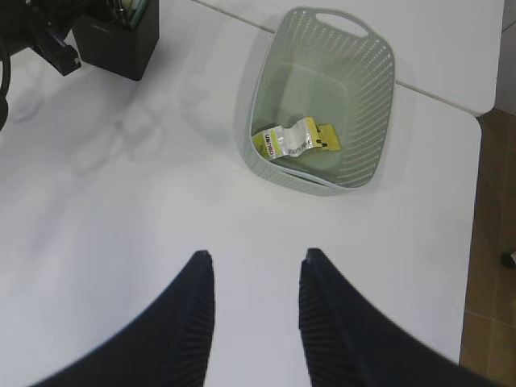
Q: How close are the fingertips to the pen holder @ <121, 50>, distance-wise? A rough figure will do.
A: About 387 millimetres.
